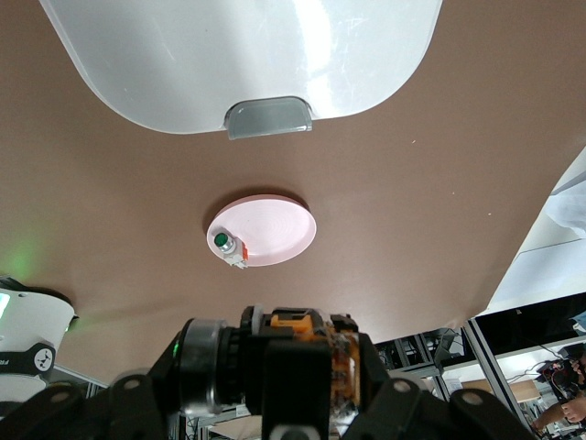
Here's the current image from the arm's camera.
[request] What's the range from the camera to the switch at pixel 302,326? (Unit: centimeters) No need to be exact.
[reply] 14
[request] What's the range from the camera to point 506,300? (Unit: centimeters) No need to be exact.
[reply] 109
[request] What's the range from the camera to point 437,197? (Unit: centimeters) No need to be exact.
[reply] 62
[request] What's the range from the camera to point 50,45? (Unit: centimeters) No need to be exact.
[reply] 34
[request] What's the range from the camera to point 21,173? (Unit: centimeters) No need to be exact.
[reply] 44
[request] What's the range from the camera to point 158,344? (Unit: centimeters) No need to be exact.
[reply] 90
